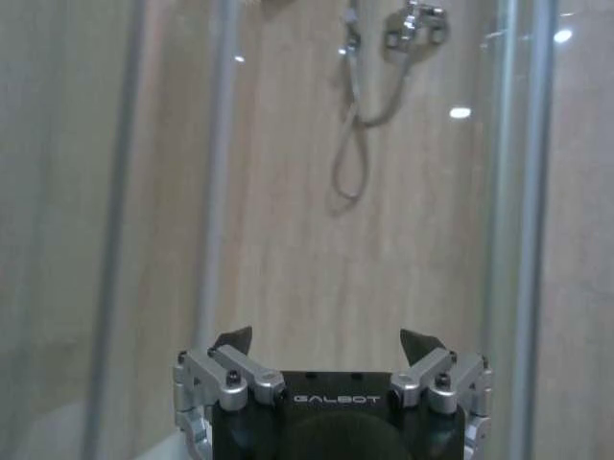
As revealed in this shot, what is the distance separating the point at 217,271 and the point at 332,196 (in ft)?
1.361

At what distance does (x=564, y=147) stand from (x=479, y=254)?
1.060 ft

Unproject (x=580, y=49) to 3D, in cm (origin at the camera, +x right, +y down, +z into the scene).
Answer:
(77.3, -39.5, 88.5)

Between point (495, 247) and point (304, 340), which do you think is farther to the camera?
point (304, 340)

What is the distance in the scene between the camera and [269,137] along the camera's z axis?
3.699ft

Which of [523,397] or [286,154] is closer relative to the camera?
[523,397]

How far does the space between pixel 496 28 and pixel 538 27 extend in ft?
0.370

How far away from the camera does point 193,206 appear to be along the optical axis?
881mm

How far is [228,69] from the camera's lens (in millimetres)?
1004

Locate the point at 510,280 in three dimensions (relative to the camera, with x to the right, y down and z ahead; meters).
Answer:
(0.575, 0.099, 0.887)

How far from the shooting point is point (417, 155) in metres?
0.986

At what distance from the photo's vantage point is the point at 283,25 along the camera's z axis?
3.785ft

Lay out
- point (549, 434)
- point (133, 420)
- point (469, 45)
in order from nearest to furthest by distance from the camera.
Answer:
point (133, 420) < point (549, 434) < point (469, 45)

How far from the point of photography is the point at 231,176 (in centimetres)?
103.9

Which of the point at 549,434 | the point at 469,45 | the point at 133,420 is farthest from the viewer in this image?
the point at 469,45

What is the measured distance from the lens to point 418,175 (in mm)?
980

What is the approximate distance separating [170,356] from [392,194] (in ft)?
2.423

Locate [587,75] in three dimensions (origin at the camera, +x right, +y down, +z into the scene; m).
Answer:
(0.784, -0.336, 0.875)

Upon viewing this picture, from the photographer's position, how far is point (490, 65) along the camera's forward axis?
946 millimetres

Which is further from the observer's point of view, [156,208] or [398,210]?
[398,210]

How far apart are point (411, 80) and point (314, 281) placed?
0.583m

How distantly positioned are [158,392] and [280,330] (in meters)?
0.392

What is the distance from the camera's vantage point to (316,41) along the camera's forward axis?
111.5 cm
